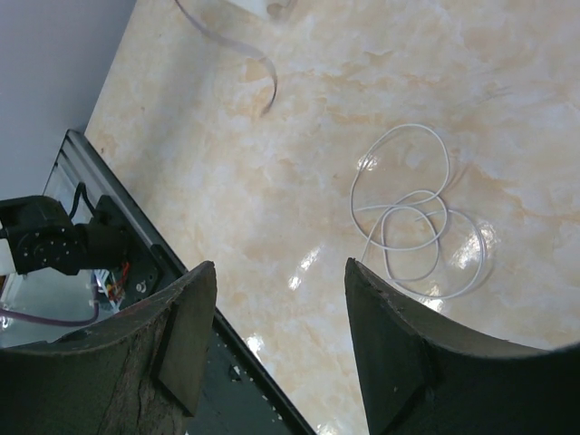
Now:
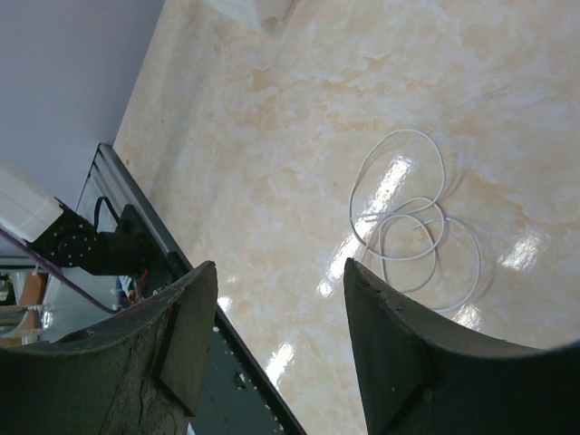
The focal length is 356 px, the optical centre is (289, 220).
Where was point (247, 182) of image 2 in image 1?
[241, 173]
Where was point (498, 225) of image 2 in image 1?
[499, 217]
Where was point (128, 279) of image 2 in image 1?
[105, 273]
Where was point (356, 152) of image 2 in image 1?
[357, 145]
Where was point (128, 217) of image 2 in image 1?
[104, 209]
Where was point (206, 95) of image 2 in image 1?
[193, 83]
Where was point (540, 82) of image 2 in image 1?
[538, 85]
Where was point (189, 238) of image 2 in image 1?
[176, 230]
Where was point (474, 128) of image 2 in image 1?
[475, 125]
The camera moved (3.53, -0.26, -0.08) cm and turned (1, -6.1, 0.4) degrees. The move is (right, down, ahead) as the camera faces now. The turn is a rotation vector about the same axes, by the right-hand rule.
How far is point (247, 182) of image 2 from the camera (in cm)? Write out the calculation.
Same point in image 1: (241, 173)
Lens distortion: small
Corrected for the turn = (241, 173) rotated by (-1, 6.1, -0.4) degrees = (279, 180)
Disparity in x = 279 - 247 = 32 px
Pixels from centre = 279 - 289 = -10 px
Depth = (focal length × move right - pixels from centre × move ahead) / disparity = (356 × 3.53 - (-10) × (-0.08)) / 32 = (1256.68 - 0.8) / 32 = 1255.88 / 32 = 39.2 cm
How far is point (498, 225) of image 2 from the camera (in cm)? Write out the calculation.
Same point in image 1: (499, 217)
Lens distortion: small
Corrected for the turn = (499, 217) rotated by (-1, 6.1, -0.4) degrees = (554, 222)
Disparity in x = 554 - 498 = 56 px
Pixels from centre = 554 - 289 = 265 px
Depth = (focal length × move right - pixels from centre × move ahead) / disparity = (356 × 3.53 - 265 × (-0.08)) / 56 = (1256.68 - (-21.2)) / 56 = 1277.88 / 56 = 22.8 cm
